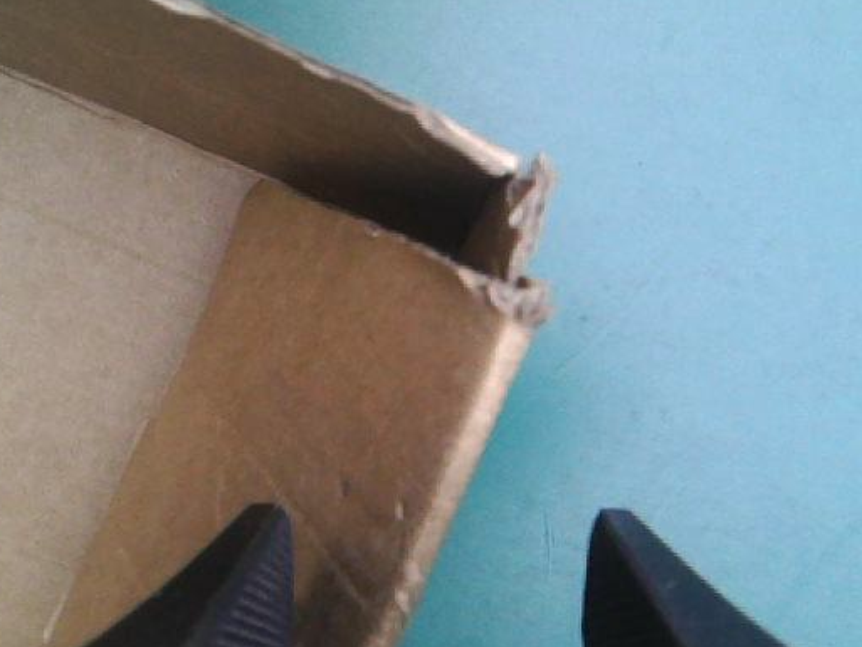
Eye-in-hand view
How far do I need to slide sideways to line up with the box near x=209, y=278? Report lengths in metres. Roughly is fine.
0.06 metres left.
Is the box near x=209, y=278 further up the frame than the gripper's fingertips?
Yes.
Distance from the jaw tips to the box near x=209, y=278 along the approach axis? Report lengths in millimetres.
Approx. 98 millimetres.
